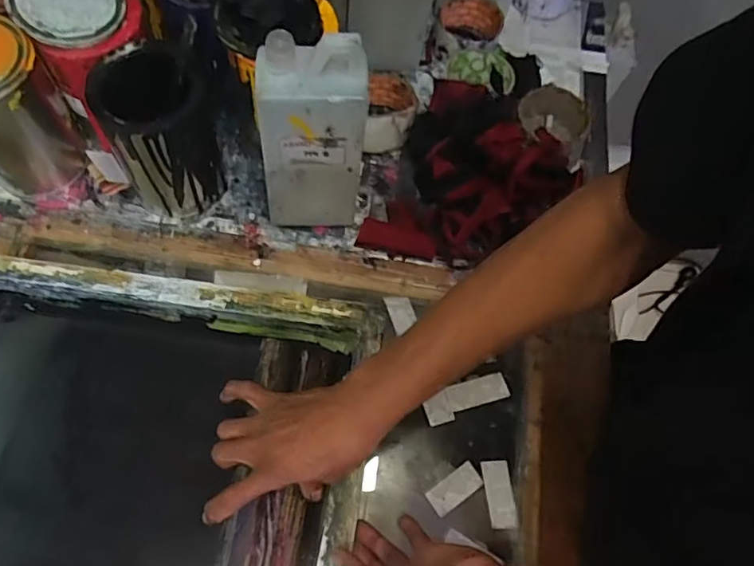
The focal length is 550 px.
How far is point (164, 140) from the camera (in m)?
0.525
